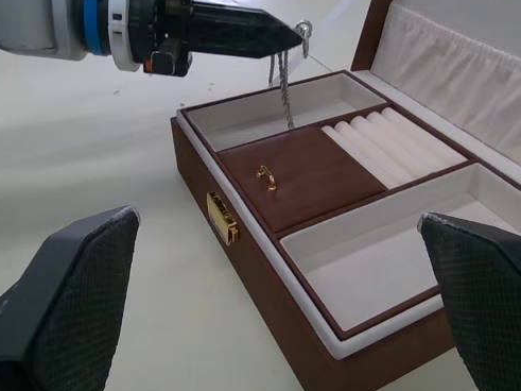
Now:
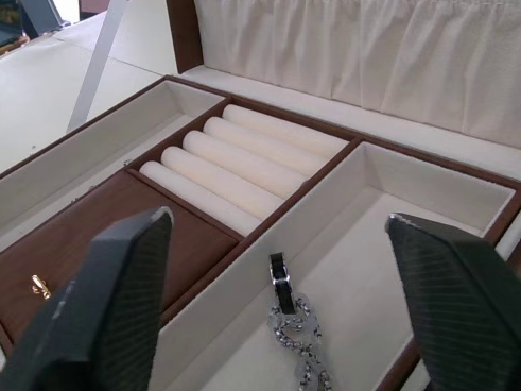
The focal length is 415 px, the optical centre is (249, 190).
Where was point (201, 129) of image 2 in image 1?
[365, 116]
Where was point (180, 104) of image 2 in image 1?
[345, 93]
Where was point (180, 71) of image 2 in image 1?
[352, 70]
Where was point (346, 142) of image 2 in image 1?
[465, 159]
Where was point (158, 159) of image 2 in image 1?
[333, 126]
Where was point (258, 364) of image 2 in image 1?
[372, 261]
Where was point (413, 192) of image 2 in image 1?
[497, 206]
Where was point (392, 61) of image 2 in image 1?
[517, 118]
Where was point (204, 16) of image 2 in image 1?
[387, 37]
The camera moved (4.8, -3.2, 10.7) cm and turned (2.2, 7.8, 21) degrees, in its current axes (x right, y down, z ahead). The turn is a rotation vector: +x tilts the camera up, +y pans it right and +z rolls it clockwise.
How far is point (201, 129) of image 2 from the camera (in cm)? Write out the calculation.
Match in image 1: (365, 116)
Lens distortion: small
With the camera's turn undone = (365, 116) rotated by (-2.2, -7.8, -21) degrees = (277, 108)
Parallax in x = 277 - 201 = 76 px
Pixels from centre = 277 - 249 = 28 px
Depth = (focal length * move right - pixels from centre * move ahead) / parallax = (415 * 4.8 - 28 * 10.7) / 76 = (1992 - 299.6) / 76 = 1692.4 / 76 = 22.3 cm
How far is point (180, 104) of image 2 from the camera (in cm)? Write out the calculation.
Match in image 1: (345, 93)
Lens distortion: small
With the camera's turn undone = (345, 93) rotated by (-2.2, -7.8, -21) degrees = (251, 94)
Parallax in x = 251 - 180 = 71 px
Pixels from centre = 251 - 249 = 2 px
Depth = (focal length * move right - pixels from centre * move ahead) / parallax = (415 * 4.8 - 2 * 10.7) / 71 = (1992 - 21.4) / 71 = 1970.6 / 71 = 27.8 cm
